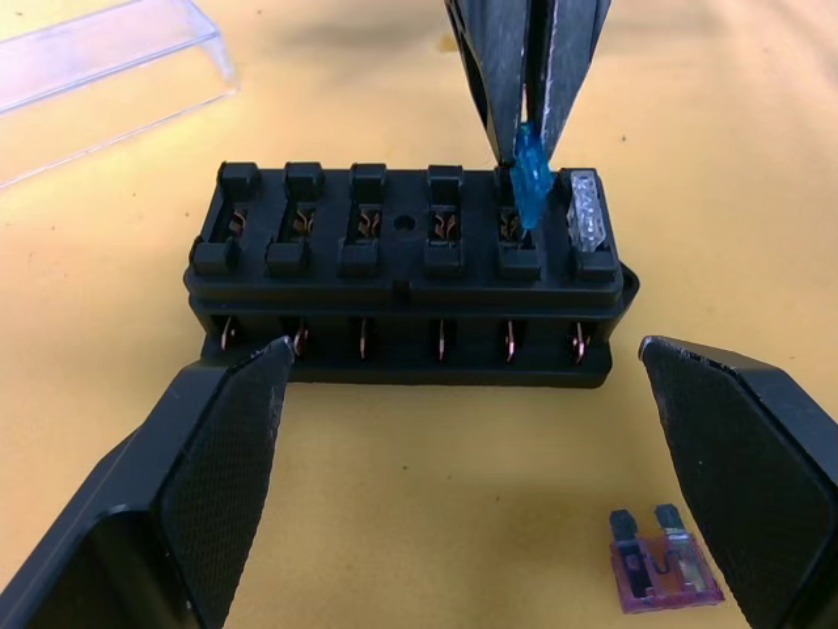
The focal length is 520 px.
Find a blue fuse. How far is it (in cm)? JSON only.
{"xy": [530, 184], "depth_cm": 9.7}
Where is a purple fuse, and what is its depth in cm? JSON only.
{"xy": [667, 577], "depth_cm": 9.1}
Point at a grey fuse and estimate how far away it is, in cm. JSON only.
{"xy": [585, 214], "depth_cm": 10.6}
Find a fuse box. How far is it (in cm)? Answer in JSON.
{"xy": [403, 281], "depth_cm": 10.3}
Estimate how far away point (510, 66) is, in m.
0.094
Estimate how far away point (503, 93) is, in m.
0.096
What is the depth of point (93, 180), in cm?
16.0
